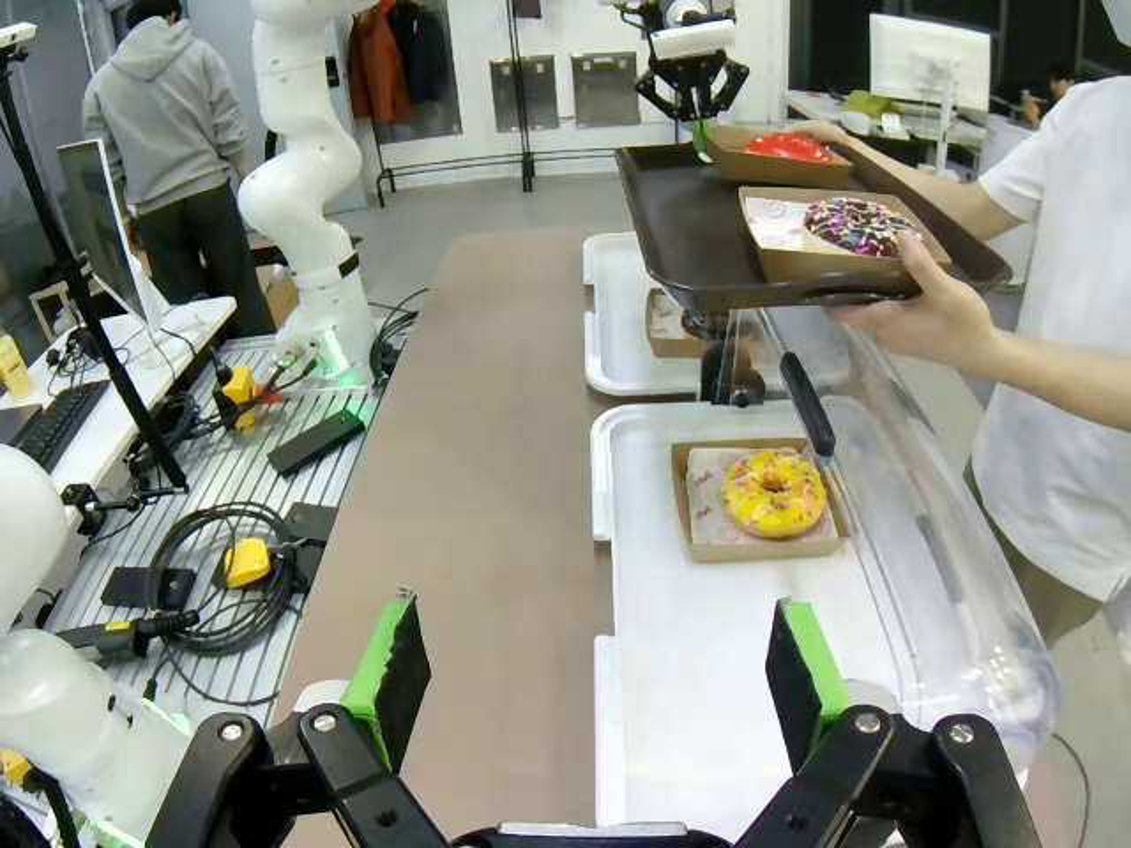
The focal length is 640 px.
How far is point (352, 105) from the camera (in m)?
3.698
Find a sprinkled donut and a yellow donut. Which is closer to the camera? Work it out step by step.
Sprinkled donut: at (854, 225), depth: about 47.1 cm
Yellow donut: at (774, 495), depth: about 53.4 cm
Comparison: 47.1 < 53.4
Closer to the camera: sprinkled donut
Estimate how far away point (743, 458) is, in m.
0.589
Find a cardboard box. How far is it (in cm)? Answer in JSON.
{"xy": [796, 255], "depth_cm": 44.8}
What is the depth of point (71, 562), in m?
0.754
